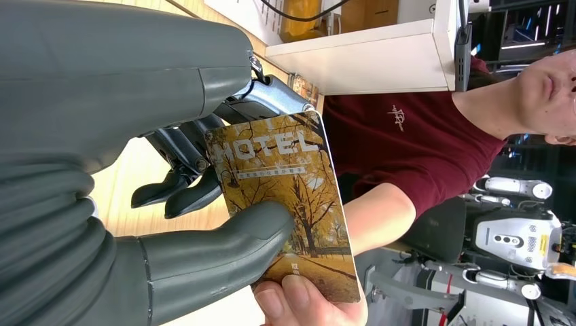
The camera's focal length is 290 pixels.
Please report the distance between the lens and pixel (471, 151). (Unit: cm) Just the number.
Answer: 58.3
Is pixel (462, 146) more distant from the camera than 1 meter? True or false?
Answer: false
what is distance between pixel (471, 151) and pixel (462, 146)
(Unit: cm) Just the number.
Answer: 2.0
